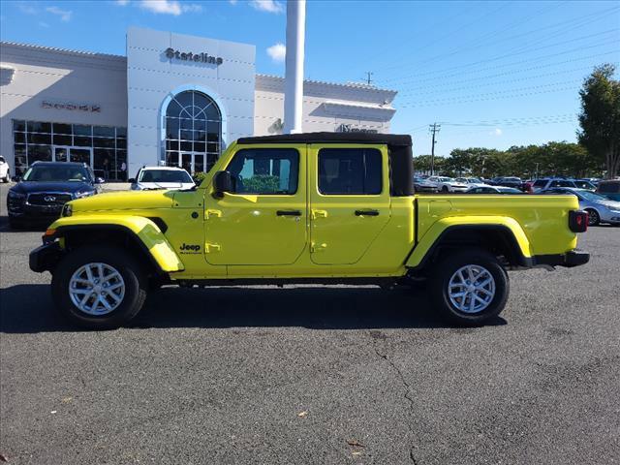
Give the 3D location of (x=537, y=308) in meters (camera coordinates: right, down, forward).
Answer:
(2.80, 0.94, 6.14)

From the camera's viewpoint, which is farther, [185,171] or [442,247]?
[185,171]

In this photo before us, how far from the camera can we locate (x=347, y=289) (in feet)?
23.2

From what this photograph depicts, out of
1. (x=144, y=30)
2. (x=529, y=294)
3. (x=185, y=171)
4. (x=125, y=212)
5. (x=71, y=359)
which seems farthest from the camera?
(x=144, y=30)

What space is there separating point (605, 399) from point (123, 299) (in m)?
4.35

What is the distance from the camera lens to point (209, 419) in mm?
3330

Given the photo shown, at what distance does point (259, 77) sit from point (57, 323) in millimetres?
39513

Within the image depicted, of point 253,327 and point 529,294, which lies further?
point 529,294

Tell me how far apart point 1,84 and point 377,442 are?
39635mm

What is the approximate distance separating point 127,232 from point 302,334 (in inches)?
79.8

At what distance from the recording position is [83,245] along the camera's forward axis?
5199 mm

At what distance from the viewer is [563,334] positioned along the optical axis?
5.14 metres

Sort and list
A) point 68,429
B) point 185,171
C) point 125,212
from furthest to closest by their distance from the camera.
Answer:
point 185,171 → point 125,212 → point 68,429

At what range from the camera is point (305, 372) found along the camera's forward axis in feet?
13.4

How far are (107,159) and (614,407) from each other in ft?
128

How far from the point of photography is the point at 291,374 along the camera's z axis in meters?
4.05

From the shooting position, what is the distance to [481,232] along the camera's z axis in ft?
17.7

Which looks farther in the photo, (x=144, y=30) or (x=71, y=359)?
(x=144, y=30)

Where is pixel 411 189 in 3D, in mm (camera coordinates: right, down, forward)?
(1072, -456, 5277)

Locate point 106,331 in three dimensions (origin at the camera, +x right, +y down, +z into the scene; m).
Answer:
(-2.09, 1.02, 5.11)

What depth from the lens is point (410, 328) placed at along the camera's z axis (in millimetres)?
5277

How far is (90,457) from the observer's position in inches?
114

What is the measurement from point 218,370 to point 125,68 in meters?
38.1
